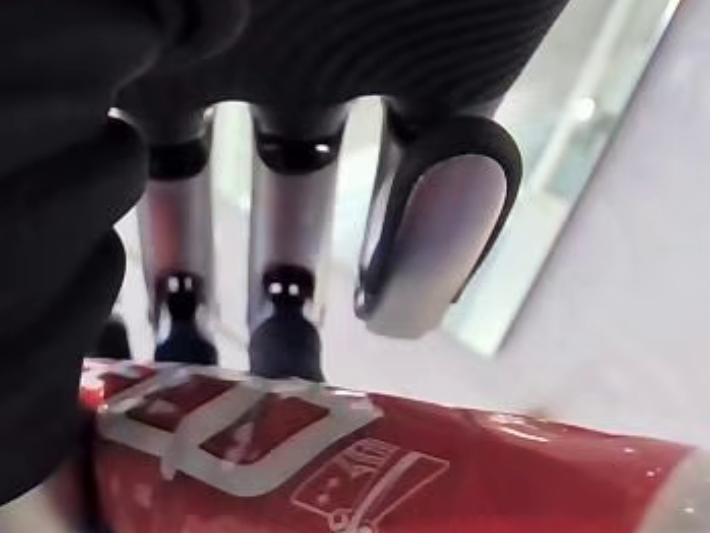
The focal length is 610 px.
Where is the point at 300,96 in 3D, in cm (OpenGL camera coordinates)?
(-0.7, 2.1, -8.2)

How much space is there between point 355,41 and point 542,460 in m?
0.054

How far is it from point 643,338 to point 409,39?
53.0 centimetres

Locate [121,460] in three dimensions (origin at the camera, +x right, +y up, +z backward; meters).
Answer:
(-0.037, -0.031, -0.092)

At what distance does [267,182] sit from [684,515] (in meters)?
0.094

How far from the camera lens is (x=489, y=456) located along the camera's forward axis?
0.078 metres

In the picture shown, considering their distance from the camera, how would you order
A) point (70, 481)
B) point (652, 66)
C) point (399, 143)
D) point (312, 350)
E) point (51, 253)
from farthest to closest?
1. point (652, 66)
2. point (312, 350)
3. point (399, 143)
4. point (70, 481)
5. point (51, 253)

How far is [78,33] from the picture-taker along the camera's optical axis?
0.165 ft

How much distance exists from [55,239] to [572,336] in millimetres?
582

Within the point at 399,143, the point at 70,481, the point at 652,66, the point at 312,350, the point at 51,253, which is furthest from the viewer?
the point at 652,66

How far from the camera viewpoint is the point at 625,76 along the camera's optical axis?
1.653ft

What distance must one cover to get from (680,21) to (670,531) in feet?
1.577

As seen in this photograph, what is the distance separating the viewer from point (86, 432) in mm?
89

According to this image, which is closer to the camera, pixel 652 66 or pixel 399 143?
pixel 399 143

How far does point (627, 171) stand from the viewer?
1.721ft

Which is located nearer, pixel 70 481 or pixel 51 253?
pixel 51 253

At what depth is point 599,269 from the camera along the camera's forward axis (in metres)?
0.560

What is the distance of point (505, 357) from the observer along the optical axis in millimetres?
649

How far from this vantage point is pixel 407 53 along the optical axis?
0.275 feet

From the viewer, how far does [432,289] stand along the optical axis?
0.139 m

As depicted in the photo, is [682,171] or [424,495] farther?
[682,171]

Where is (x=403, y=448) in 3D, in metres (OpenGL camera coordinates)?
(0.007, -0.024, -0.081)

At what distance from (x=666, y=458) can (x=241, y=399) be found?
0.058m
